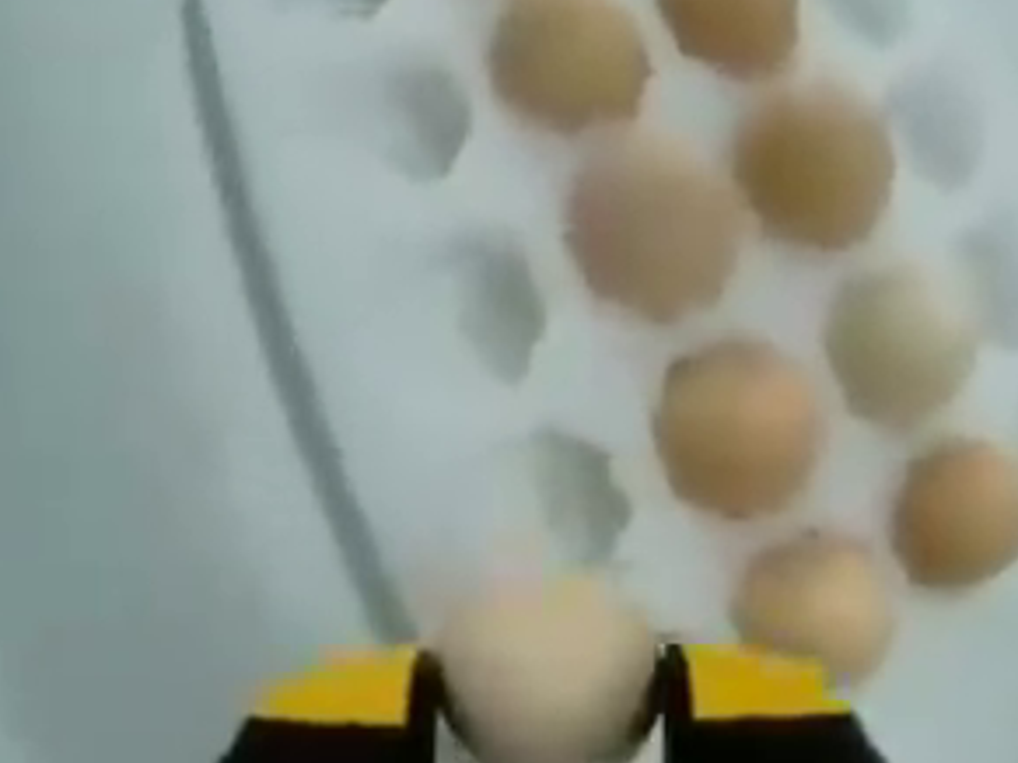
Q1. Is the pale brown egg located at x=655, y=218 more than 4 inches in width?
A1. no

Q2. camera to the pale brown egg located at x=655, y=218 distance pls
Answer in inches. Just the number.
A2. 6.9

